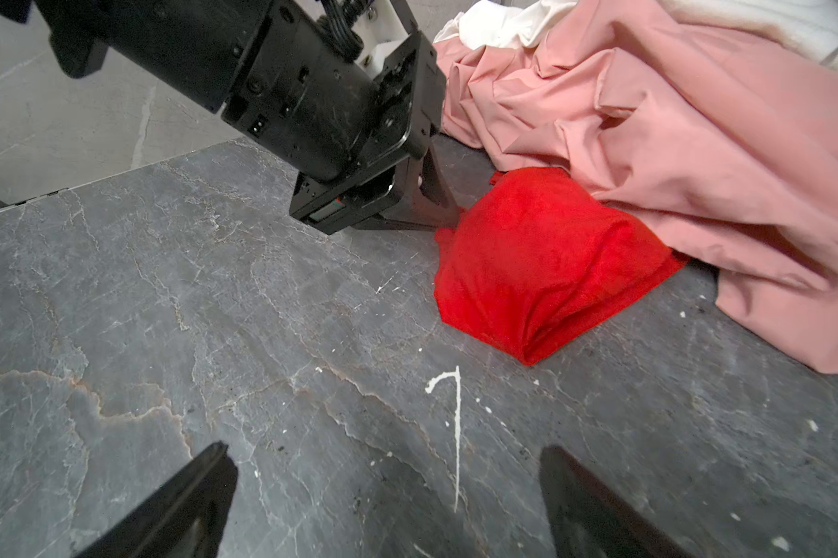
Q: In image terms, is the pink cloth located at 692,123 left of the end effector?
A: no
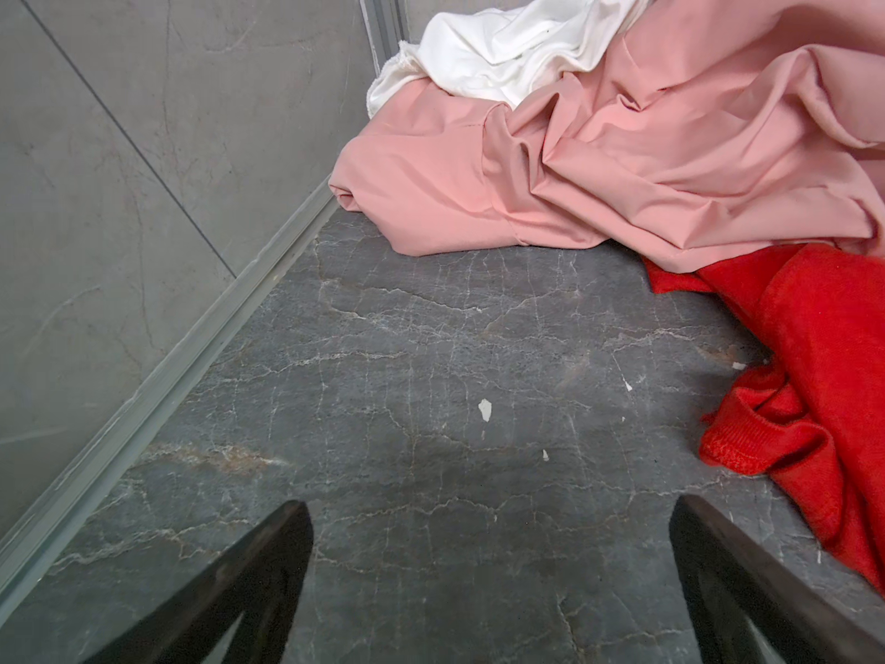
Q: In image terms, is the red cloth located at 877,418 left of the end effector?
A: no
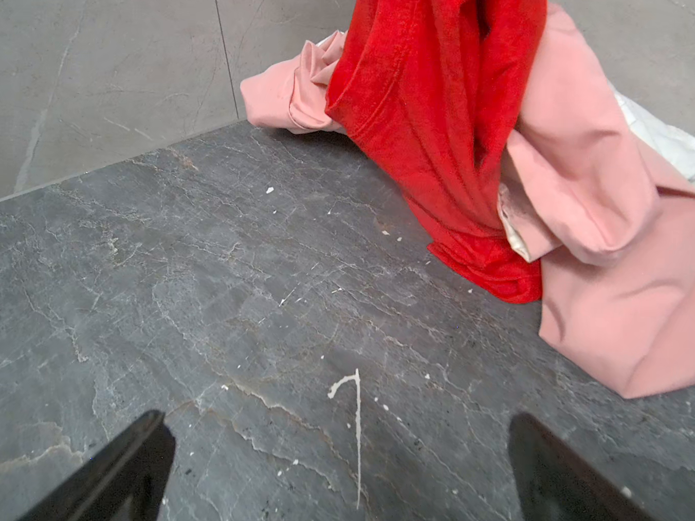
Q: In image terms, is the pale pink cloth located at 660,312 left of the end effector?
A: no
